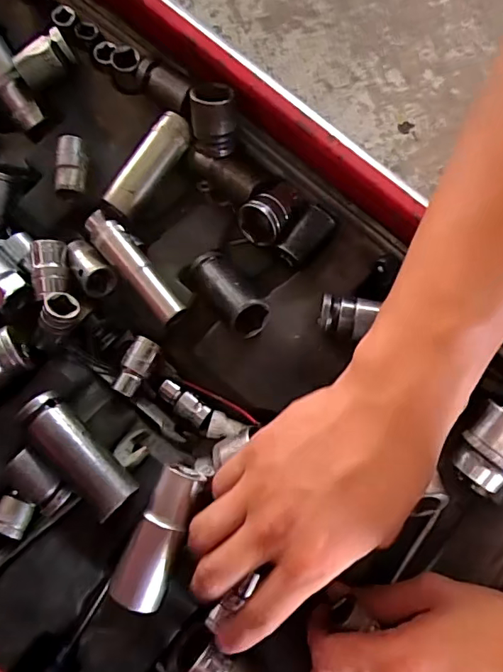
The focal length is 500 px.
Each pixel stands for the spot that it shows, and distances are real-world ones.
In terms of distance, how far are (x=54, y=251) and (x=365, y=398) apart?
0.217m

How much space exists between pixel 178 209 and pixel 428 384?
0.221 metres

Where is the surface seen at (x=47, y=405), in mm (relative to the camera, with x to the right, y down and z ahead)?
(-118, 40, 290)

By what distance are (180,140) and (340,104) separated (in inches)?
34.94

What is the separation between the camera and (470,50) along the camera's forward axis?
3.783ft

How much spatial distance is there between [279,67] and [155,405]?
102.3 centimetres

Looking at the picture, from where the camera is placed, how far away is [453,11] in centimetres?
117.7

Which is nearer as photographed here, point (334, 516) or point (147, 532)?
point (334, 516)

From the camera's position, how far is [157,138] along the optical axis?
0.333 meters

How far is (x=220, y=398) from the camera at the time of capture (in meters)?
0.326

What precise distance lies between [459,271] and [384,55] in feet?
3.692

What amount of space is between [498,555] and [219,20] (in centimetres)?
120.2

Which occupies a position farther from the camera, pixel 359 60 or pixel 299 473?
pixel 359 60

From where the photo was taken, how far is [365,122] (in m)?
1.099

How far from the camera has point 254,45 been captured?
113.3 cm

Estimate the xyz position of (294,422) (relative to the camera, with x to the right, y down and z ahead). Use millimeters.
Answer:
(22, 44, 255)

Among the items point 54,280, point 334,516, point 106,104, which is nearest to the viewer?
point 334,516

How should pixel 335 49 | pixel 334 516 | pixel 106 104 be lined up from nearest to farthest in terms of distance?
pixel 334 516 → pixel 106 104 → pixel 335 49

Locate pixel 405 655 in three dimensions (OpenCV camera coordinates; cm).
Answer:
(7.2, 14.9, 23.4)

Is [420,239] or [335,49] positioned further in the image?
[335,49]

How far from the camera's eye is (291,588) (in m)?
0.232

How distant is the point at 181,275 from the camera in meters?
0.336

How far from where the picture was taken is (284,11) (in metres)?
1.133
